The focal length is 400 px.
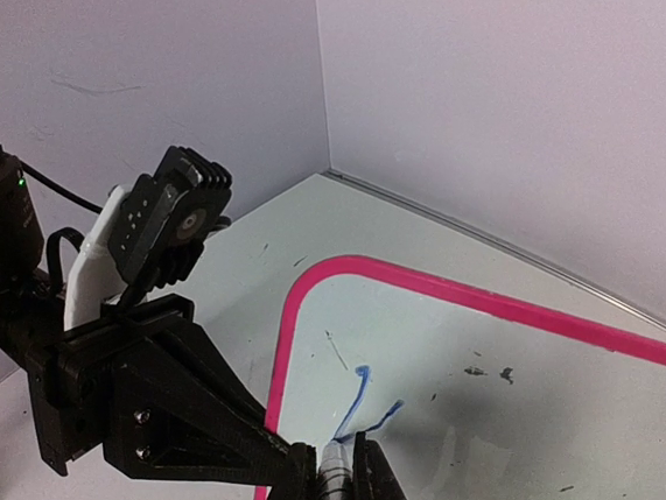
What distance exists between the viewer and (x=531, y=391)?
0.108 meters

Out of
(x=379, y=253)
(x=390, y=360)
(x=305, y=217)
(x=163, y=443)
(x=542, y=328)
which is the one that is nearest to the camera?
(x=542, y=328)

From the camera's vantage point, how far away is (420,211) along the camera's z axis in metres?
0.646

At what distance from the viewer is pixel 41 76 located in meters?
0.346

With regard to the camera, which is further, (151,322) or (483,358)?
(151,322)

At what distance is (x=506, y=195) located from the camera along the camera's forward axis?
20.95 inches

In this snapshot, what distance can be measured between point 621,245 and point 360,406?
47.3 centimetres

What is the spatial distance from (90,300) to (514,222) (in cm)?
54.4

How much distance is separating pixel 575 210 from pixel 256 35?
0.515m

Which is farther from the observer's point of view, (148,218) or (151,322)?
(151,322)

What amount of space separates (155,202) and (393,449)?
0.122 metres

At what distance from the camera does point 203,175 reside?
140 millimetres

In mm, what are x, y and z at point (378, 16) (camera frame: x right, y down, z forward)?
(66, -341, 518)

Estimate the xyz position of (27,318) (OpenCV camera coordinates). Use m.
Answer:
(-0.152, 0.034, 0.158)

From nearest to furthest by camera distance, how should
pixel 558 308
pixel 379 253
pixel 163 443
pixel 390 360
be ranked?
pixel 390 360, pixel 163 443, pixel 558 308, pixel 379 253

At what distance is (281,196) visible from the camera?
674mm

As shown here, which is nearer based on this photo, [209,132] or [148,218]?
[148,218]

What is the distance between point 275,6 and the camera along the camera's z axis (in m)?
0.535

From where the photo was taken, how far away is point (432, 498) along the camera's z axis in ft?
0.401

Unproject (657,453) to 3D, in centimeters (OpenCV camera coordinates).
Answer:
(10.5, 6.5, 8.8)

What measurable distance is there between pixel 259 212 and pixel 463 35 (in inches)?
16.09

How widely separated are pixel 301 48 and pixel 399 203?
307 millimetres

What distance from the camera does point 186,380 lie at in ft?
0.489
